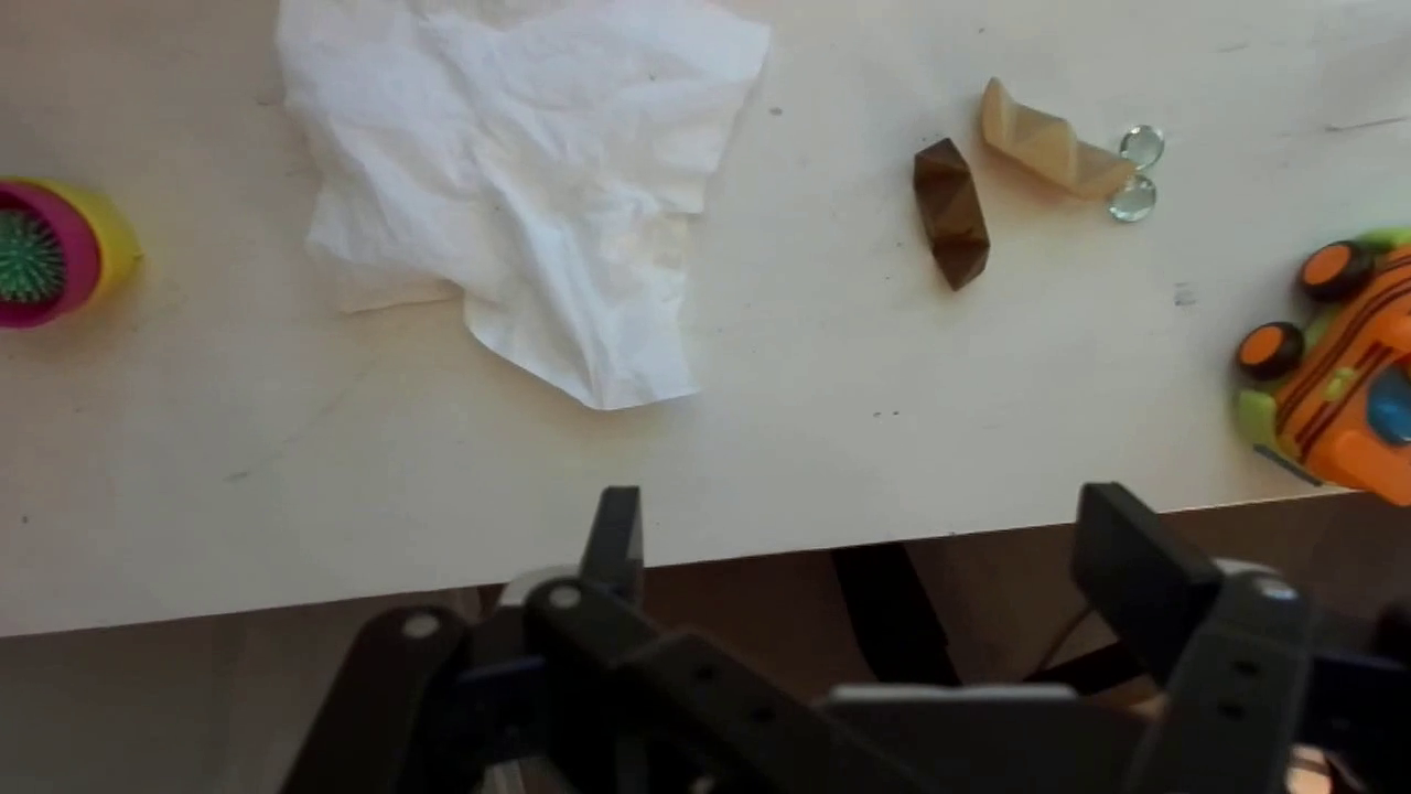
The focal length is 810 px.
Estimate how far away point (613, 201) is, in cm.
35.9
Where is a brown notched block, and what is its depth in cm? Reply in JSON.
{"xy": [948, 200], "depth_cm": 35.4}
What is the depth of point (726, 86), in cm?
35.1
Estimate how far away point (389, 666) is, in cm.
9.9
